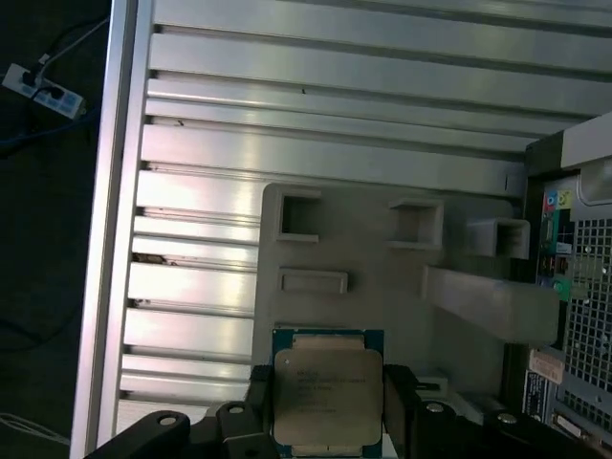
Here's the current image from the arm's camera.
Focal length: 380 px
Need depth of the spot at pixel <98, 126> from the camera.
Estimated at 1.119 m.

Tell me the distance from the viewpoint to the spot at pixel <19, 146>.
That's 1.102 m.

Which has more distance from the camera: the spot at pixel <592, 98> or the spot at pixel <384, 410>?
Looks like the spot at pixel <592, 98>.

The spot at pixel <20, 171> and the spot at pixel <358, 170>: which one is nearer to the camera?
The spot at pixel <358, 170>, it seems.

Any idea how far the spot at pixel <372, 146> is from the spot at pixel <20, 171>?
It comes to 1.193 m.

